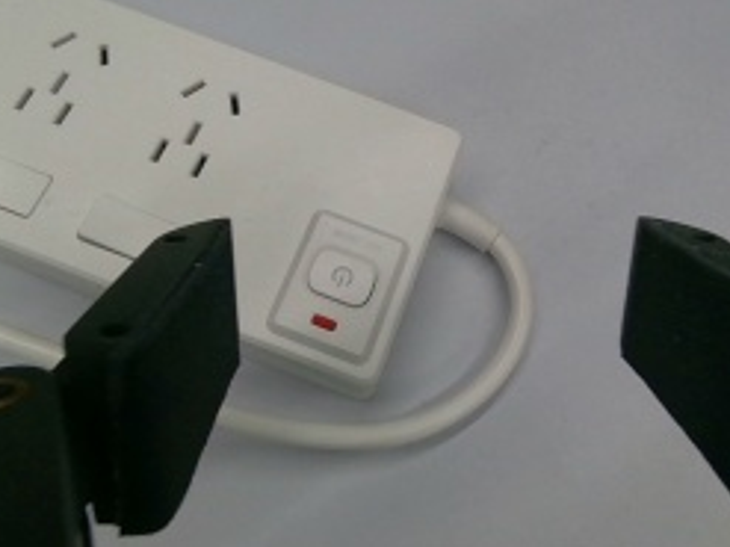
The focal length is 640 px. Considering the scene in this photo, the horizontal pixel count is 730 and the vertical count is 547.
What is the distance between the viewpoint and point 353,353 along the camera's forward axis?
0.174m

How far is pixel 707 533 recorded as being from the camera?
7.43 inches

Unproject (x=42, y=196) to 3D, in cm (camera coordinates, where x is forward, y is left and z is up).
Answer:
(18.4, 9.1, 2.2)

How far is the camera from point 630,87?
24.1 cm

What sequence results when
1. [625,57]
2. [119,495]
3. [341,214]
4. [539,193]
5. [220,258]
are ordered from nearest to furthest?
[119,495]
[220,258]
[341,214]
[539,193]
[625,57]

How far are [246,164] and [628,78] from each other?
0.500ft

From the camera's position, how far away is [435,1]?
0.248 m

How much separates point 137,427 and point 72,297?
5.69 inches

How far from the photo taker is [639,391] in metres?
0.202

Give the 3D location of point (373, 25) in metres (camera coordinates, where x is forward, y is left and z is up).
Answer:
(0.242, -0.004, 0.095)

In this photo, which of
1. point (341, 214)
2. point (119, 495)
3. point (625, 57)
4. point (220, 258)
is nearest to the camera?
point (119, 495)

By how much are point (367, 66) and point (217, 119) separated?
67mm

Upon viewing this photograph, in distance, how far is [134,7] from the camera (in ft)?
0.777

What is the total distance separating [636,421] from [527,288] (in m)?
0.054

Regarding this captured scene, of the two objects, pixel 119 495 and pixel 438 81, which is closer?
pixel 119 495

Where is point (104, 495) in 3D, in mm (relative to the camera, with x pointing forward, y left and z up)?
(74, 29, -25)

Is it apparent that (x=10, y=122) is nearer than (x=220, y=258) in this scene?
No

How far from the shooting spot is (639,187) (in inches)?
8.93

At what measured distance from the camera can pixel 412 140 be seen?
0.199m

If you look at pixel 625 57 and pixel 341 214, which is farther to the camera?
pixel 625 57

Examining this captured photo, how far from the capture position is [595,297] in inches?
8.32

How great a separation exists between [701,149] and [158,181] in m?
0.193

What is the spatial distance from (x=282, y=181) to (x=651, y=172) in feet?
0.442
